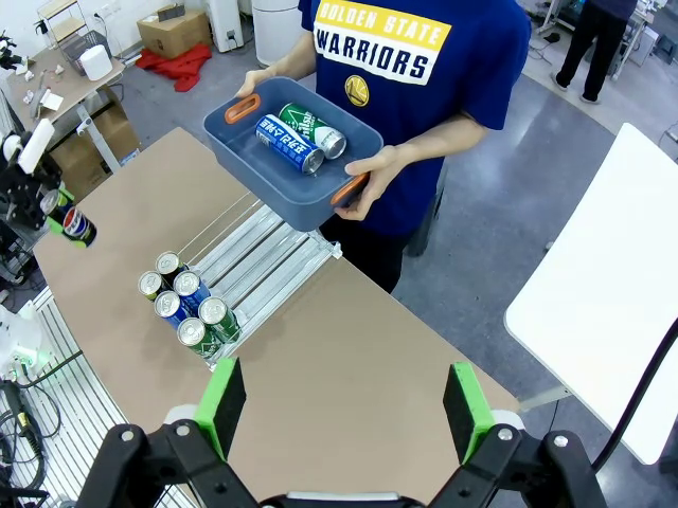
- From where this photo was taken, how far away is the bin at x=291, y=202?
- 20.8 inches.
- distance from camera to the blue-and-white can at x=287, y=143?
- 24.4 inches.
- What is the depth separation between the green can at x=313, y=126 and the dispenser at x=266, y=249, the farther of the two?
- 8.6 inches.
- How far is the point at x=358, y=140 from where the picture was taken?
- 24.9 inches.
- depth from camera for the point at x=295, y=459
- 25.8 inches.
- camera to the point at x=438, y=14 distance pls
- 19.7 inches.
